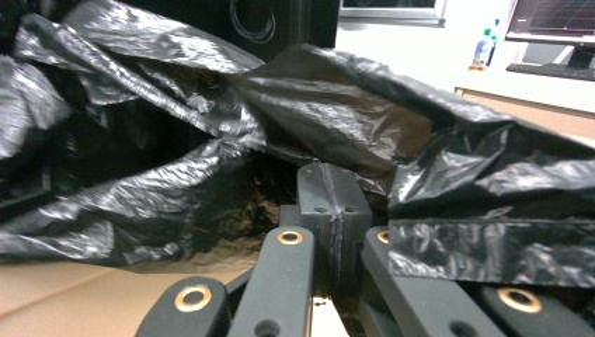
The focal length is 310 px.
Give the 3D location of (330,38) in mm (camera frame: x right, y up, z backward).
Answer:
(162, 622, -1461)

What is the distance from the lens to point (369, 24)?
156.4 centimetres

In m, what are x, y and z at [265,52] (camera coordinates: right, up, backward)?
(-0.162, 0.607, -1.601)

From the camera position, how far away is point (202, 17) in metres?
1.331

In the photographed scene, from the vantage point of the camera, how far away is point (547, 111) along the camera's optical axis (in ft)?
3.741

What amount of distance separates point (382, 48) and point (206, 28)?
2.823ft

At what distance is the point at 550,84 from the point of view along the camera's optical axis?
1.164 meters

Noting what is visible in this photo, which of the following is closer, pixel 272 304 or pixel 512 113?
pixel 272 304

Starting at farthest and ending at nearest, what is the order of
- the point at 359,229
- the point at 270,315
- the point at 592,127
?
the point at 592,127 → the point at 359,229 → the point at 270,315

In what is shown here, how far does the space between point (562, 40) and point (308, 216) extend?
5.989 ft

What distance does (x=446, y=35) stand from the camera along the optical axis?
131.2 centimetres

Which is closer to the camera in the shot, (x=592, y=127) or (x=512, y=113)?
(x=592, y=127)

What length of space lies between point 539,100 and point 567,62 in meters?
0.530

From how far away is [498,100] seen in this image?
49.35 inches

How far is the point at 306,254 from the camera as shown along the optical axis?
0.065 metres

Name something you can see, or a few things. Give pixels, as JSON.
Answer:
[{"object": "bag", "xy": [174, 174]}]

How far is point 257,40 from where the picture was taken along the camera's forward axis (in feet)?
5.078

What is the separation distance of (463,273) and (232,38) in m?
1.590
